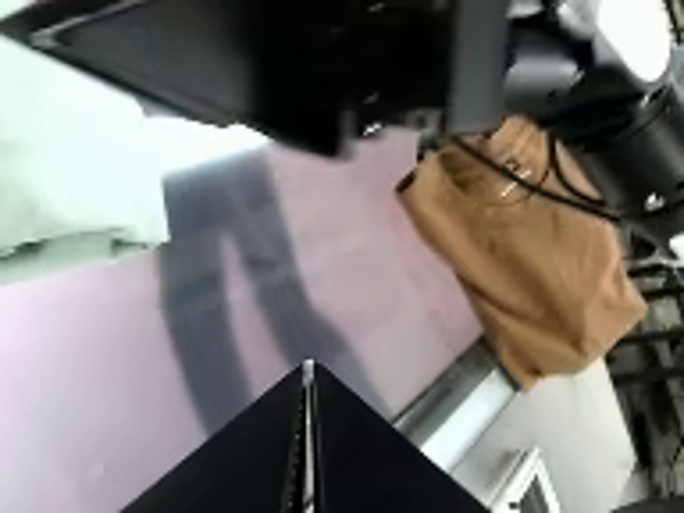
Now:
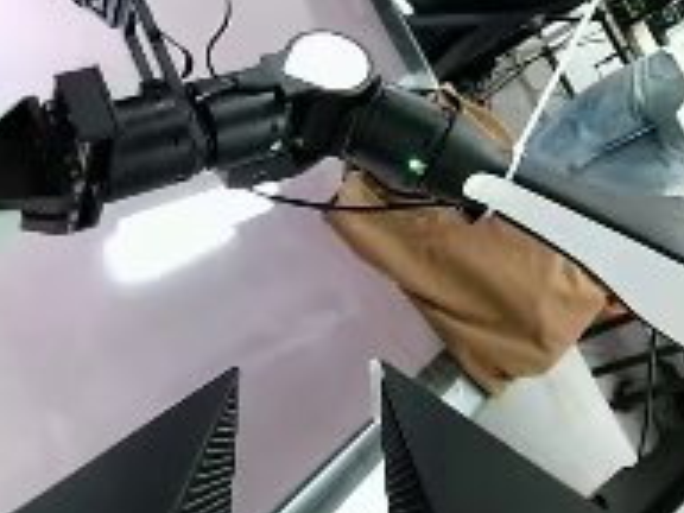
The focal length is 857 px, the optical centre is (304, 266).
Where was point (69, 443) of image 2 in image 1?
[153, 410]
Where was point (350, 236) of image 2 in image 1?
[419, 218]
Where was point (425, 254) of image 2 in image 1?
[487, 246]
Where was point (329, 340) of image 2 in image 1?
[387, 321]
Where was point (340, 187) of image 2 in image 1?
[415, 167]
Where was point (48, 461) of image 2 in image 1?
[134, 427]
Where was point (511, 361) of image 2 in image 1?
[546, 359]
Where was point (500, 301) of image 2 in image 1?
[548, 300]
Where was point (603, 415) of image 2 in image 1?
[612, 413]
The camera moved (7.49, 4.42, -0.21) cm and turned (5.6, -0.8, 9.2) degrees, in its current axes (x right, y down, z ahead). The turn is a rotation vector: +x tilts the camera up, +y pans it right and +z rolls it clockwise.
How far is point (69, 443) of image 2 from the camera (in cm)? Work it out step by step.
Match in image 1: (153, 410)
Lens distortion: small
With the camera's turn undone = (153, 410) rotated by (-5.6, 0.8, -9.2) degrees = (194, 519)
Disparity in x = 194 - 69 = 125 px
Pixels from centre = 194 - 304 = -110 px
Depth = (focal length * move right - pixels from centre * move ahead) / disparity = (857 * 7.49 - (-110) * (-0.21)) / 125 = (6418.93 - 23.1) / 125 = 6395.83 / 125 = 51.2 cm
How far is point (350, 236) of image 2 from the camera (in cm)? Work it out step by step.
Match in image 1: (419, 218)
Lens distortion: small
With the camera's turn undone = (419, 218) rotated by (-5.6, 0.8, -9.2) degrees = (429, 283)
Disparity in x = 429 - 350 = 79 px
Pixels from centre = 429 - 304 = 125 px
Depth = (focal length * move right - pixels from centre * move ahead) / disparity = (857 * 7.49 - 125 * (-0.21)) / 79 = (6418.93 - (-26.25)) / 79 = 6445.18 / 79 = 81.6 cm
